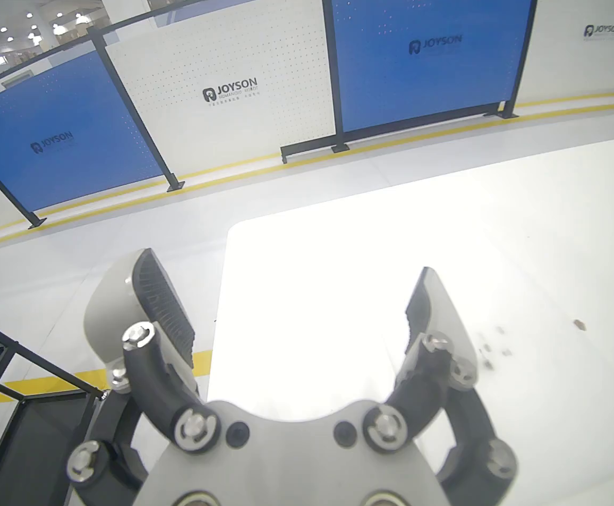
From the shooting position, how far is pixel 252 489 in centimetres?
4.8

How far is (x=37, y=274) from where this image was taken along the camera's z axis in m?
1.621

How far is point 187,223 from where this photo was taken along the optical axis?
5.786 feet

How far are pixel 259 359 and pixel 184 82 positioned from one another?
2.110 metres

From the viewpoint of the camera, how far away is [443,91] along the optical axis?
1955 mm

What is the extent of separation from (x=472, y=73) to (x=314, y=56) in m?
1.230

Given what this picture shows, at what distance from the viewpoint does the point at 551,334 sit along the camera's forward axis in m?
0.258

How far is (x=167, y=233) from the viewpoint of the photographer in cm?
170.7

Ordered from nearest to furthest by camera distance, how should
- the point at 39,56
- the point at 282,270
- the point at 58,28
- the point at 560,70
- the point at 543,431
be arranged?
the point at 543,431, the point at 282,270, the point at 39,56, the point at 58,28, the point at 560,70

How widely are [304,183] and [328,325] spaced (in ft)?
5.515

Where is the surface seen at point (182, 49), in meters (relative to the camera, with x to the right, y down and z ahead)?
(-0.813, -1.342, 1.588)

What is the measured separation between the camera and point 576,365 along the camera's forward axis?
0.232 m

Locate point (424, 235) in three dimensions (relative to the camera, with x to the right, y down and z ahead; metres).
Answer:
(0.181, -0.027, 0.393)

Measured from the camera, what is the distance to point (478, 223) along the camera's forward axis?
39.9 centimetres

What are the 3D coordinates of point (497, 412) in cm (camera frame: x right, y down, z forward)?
(17.2, 14.3, 21.8)

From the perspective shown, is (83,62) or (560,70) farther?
(560,70)

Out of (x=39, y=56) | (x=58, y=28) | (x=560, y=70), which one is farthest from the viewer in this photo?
(x=560, y=70)

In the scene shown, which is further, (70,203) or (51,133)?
(70,203)

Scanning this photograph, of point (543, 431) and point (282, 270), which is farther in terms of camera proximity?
point (282, 270)

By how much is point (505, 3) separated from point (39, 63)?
3180 mm

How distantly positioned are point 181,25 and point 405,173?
1.739 meters

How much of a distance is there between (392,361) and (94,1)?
9.266 ft

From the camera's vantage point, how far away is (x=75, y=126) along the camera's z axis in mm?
1732
